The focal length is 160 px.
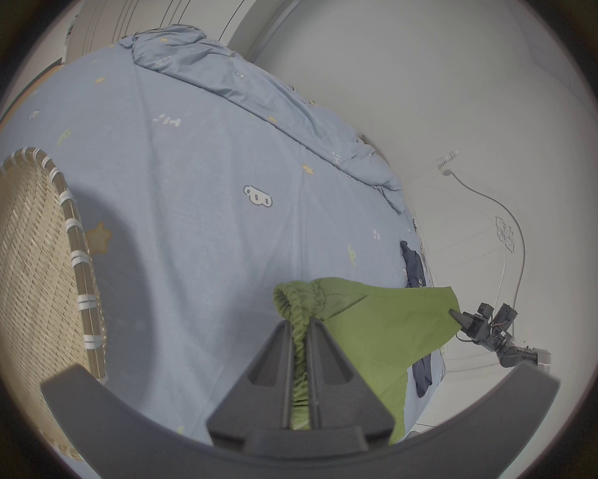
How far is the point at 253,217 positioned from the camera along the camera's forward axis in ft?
0.786

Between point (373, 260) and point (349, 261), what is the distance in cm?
12.2

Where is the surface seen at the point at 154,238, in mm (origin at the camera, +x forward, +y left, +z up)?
(143, 162, 2)

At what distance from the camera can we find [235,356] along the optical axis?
0.149 m

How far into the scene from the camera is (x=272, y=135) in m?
0.360

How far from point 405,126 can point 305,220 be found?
1.707 metres

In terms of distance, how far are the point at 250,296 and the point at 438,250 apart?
1151 mm

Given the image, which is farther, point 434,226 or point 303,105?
point 434,226

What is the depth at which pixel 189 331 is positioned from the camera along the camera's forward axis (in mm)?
133

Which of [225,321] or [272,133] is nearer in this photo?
[225,321]

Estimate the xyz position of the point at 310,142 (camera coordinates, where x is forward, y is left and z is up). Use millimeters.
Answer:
(455, -35, 302)

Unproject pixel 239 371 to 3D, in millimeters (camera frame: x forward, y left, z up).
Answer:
(143, 67, -148)

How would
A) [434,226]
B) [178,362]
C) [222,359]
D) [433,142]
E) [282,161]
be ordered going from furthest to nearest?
[433,142] > [434,226] > [282,161] > [222,359] > [178,362]

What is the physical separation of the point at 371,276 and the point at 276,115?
1.677ft

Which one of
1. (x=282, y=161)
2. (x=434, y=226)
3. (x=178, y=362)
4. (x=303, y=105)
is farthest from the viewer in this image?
(x=434, y=226)

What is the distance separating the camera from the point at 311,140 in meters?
0.456

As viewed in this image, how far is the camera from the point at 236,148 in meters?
0.270

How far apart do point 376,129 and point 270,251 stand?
1.672m

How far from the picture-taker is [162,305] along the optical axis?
12.5cm

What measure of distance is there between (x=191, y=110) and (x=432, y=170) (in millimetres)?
1495

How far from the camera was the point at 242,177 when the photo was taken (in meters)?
0.254

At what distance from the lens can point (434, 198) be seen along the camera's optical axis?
93.3 cm

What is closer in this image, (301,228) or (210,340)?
(210,340)
